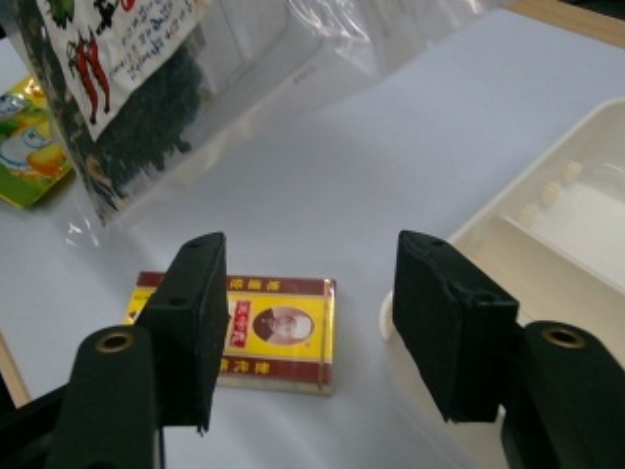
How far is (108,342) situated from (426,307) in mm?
59

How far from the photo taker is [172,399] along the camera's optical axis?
0.07 m

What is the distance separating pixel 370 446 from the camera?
0.702 feet

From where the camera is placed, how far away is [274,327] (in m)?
0.23

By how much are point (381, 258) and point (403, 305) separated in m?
0.18

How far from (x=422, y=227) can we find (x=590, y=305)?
0.10 metres

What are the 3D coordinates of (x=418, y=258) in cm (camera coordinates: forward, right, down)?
(8.8, 2.1, 0.5)

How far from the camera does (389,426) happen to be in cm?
21.9

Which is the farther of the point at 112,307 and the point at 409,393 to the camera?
the point at 112,307

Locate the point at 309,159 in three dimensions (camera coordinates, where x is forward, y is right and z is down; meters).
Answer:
(0.328, -0.003, -0.058)

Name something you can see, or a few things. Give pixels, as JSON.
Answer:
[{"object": "bag", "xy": [143, 88]}]

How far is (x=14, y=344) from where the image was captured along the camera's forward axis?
0.831 ft

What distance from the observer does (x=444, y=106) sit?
35.2 centimetres

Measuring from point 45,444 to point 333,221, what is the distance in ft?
0.80

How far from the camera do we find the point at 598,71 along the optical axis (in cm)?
36.2

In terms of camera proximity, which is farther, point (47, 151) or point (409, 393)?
point (47, 151)

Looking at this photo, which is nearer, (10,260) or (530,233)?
(530,233)

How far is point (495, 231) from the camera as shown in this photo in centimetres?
22.2
